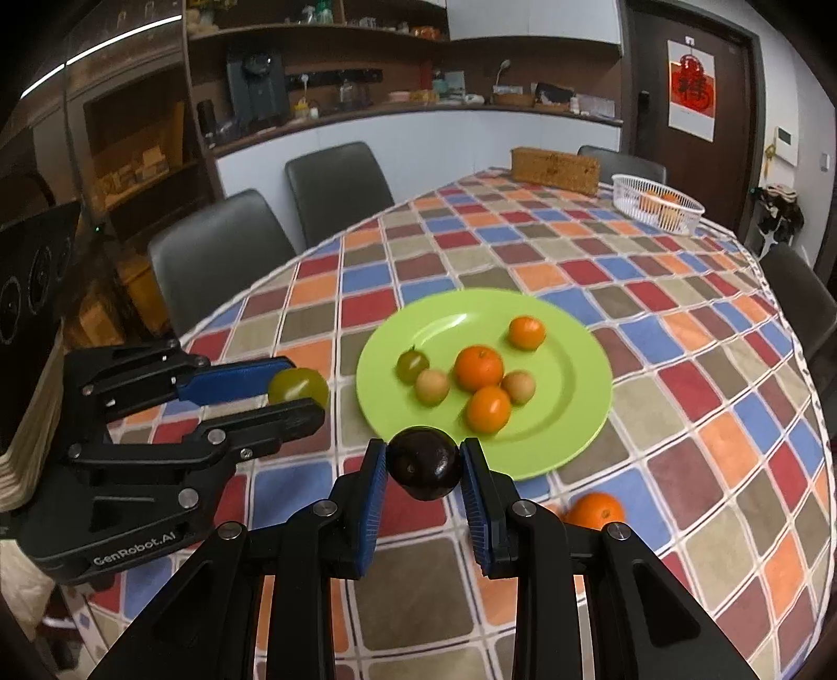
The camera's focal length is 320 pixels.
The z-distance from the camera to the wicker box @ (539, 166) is 74 cm.
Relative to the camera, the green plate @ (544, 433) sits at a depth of 22 cm.
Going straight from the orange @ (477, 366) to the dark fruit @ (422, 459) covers 15 cm.
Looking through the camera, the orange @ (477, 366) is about 25 cm away.
